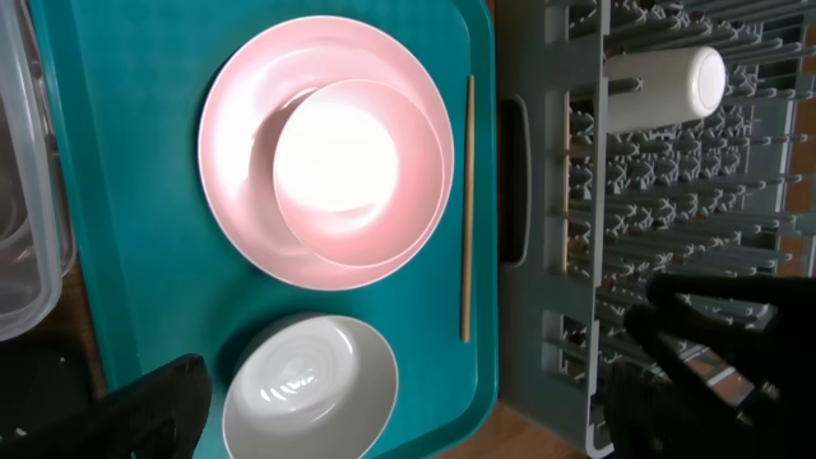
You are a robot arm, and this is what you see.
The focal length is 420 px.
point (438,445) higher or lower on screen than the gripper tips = lower
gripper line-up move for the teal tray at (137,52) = 16 cm to the left, then 6 cm up
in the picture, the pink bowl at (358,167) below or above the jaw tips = above
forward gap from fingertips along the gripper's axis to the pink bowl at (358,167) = 23 cm
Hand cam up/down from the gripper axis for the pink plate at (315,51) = up
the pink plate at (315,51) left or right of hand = left
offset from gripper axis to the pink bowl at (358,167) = 4 cm to the left, then 2 cm down
